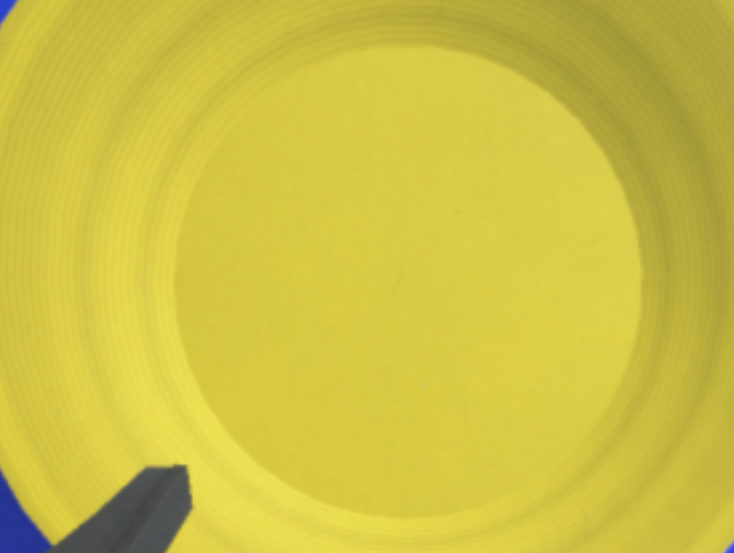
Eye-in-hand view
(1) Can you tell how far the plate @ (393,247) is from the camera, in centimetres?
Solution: 22.3 cm
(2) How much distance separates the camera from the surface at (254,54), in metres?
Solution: 0.217 m
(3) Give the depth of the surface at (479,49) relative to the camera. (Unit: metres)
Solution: 0.221 m
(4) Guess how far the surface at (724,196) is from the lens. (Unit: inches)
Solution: 8.6 in
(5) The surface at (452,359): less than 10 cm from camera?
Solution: no
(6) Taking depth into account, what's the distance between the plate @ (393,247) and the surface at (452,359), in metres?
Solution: 0.033 m
